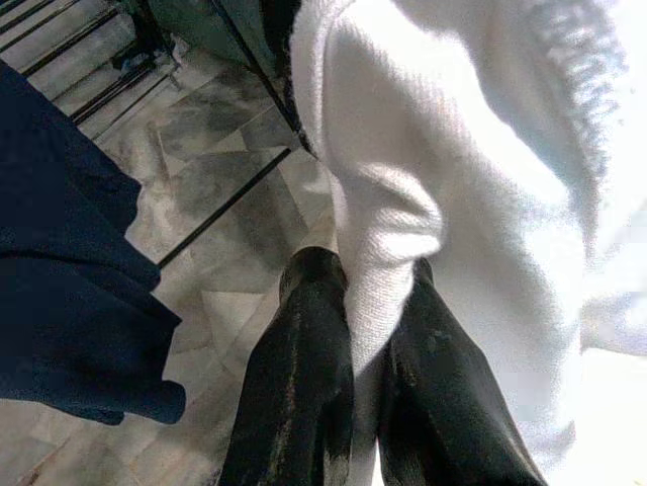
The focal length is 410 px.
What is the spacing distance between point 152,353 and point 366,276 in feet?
1.475

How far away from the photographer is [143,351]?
0.436 metres

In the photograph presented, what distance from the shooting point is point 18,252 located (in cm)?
33.3

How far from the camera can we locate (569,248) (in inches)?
2.70

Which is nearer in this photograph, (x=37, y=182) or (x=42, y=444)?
(x=37, y=182)

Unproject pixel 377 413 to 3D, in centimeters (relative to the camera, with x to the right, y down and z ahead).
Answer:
(0.9, 2.9, 6.9)

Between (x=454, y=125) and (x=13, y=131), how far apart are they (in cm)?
46.5

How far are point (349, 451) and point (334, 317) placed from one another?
20mm

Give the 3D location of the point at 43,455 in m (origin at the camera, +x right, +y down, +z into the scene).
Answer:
(-0.600, 0.450, 0.863)

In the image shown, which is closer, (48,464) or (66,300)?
(66,300)

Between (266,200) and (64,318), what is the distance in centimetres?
70.4

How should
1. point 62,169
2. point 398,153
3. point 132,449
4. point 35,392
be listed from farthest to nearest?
point 132,449
point 62,169
point 35,392
point 398,153

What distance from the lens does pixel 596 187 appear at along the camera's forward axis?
0.062 meters

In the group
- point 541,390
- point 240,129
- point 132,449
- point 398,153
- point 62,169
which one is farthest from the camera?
point 240,129

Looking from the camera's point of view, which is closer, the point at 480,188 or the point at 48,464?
the point at 480,188

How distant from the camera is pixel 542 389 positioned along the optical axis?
97 mm

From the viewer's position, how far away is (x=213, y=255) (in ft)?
3.220

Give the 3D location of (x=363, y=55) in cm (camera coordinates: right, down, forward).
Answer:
(0.5, -2.5, 5.5)

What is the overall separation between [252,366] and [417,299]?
28 mm

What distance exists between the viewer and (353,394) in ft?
0.197

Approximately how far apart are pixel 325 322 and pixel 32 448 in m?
1.114

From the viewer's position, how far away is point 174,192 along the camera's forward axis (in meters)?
1.115

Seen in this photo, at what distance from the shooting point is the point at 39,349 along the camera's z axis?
32.8 cm
